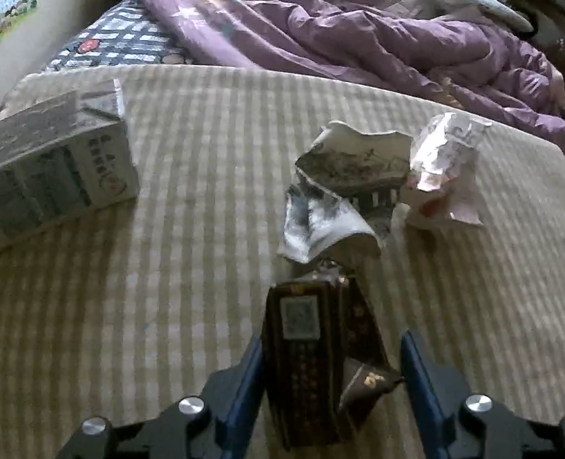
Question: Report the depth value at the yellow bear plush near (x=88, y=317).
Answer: Not found.

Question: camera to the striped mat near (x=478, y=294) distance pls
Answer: 15.5 centimeters.

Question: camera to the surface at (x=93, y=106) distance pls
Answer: 12.2 centimeters.

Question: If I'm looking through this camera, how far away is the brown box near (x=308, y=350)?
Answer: 9.0 centimeters.

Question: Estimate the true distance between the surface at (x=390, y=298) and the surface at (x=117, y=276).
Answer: 12.3 centimeters.

